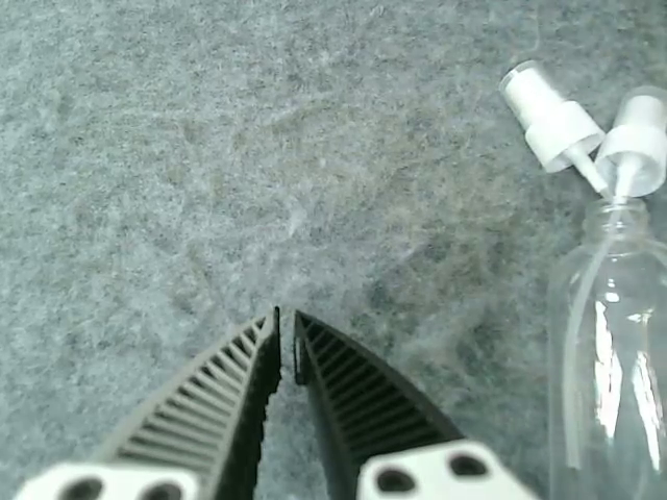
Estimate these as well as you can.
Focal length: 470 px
- Given the bottle at (615,344) and point (153,208), return the one farther from the camera.
= point (153,208)
- Given point (341,106) and point (598,278), return the one farther from the camera.
= point (341,106)
- Given point (552,278) and point (501,51), return the one farther from the camera.
= point (501,51)
